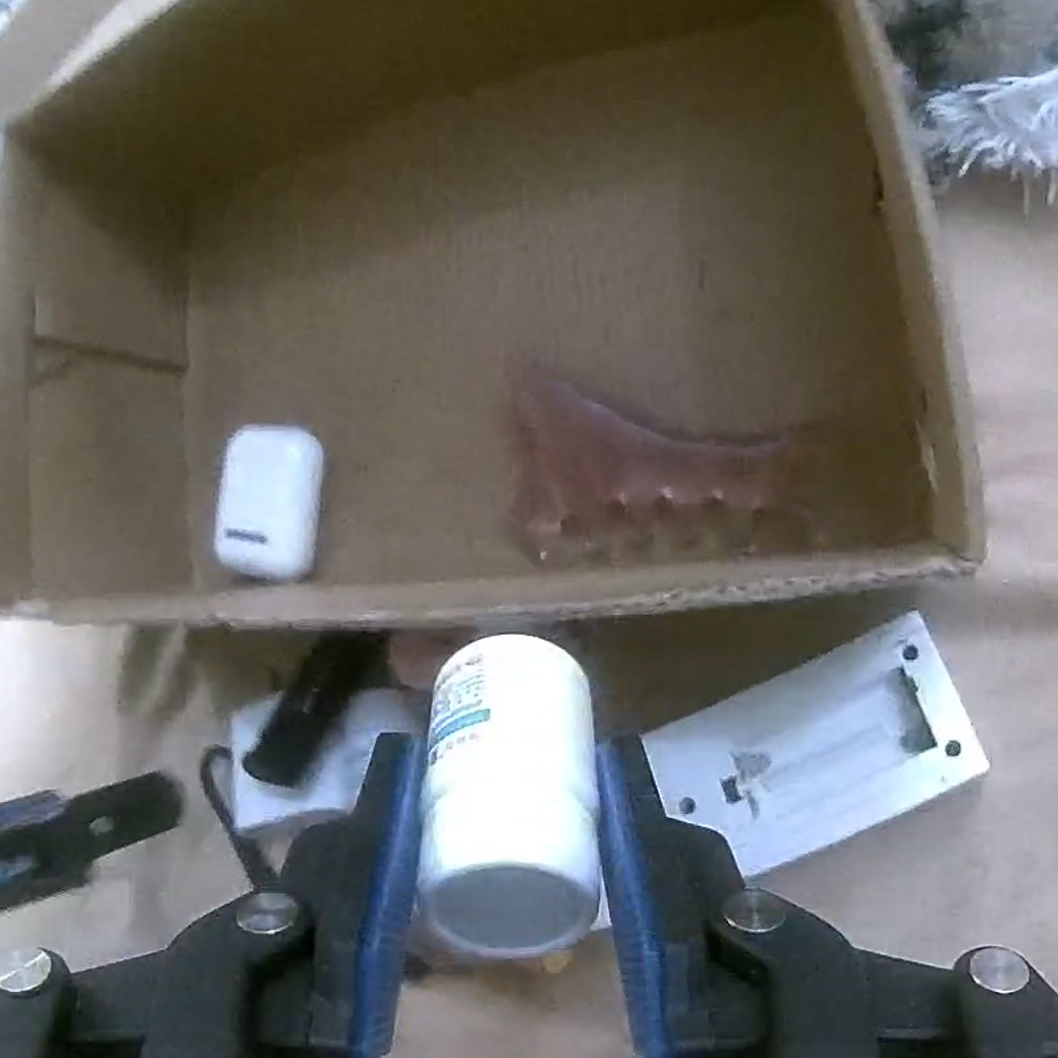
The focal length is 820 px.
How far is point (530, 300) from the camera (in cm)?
25.7
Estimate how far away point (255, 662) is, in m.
0.288
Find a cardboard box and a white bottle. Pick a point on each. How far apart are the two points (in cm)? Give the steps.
Cardboard box: pixel (914, 197), depth ≈ 11.5 cm
White bottle: pixel (512, 790), depth ≈ 10.3 cm
Offset in the image plane ≈ 11.4 cm
Depth offset = 11.5 - 10.3 = 1.2 cm
Total distance = √(offset in the image plane² + depth offset²) = √(11.4² + 1.2²) = 11.5 cm
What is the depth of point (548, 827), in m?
0.100
